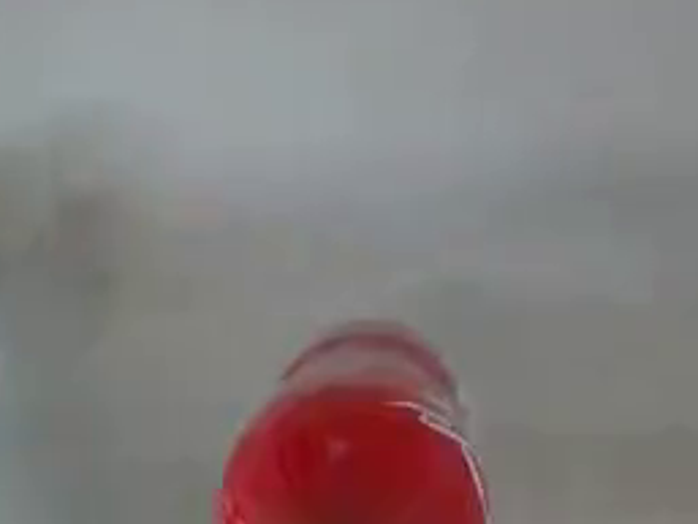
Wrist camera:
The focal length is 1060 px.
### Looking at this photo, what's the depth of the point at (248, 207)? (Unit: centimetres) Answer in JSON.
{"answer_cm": 53.7}

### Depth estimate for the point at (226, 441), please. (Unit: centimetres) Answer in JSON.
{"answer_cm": 57.8}

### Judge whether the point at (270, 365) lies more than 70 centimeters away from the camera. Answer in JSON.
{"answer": false}

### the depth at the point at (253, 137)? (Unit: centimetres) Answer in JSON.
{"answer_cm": 52.6}

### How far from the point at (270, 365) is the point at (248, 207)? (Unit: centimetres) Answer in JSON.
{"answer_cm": 8.3}

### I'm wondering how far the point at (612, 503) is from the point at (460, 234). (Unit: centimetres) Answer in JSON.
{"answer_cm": 14.2}

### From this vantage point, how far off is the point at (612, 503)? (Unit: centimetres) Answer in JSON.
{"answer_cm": 48.0}

